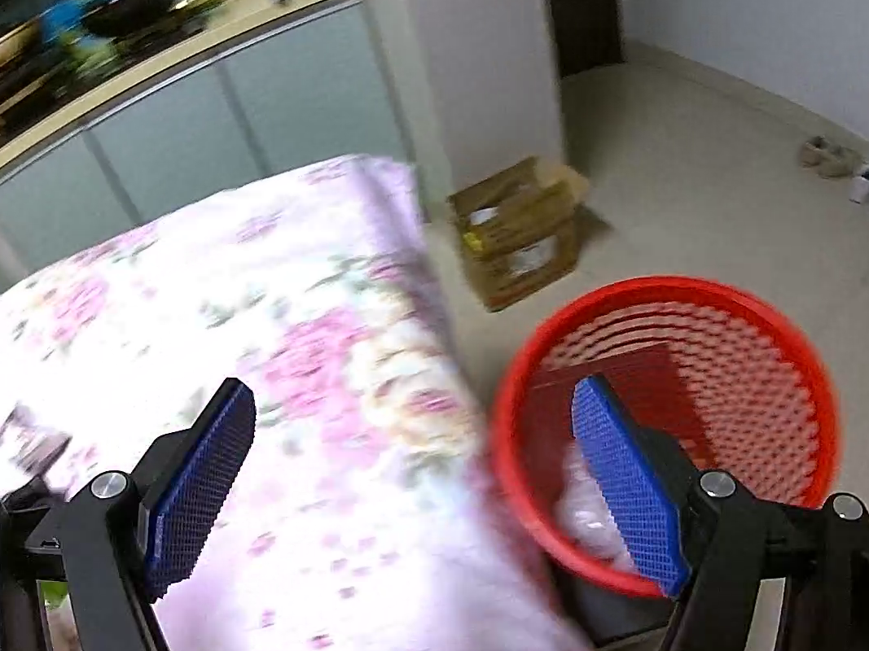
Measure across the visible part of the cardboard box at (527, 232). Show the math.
Actual span ≈ 29.8 cm
Edge pixels: (499, 173), (552, 281)
Apparent span = √((552 - 499)² + (281 - 173)²) = 120 px
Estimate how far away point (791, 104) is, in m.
1.47
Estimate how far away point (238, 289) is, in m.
0.39
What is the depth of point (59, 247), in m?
1.10
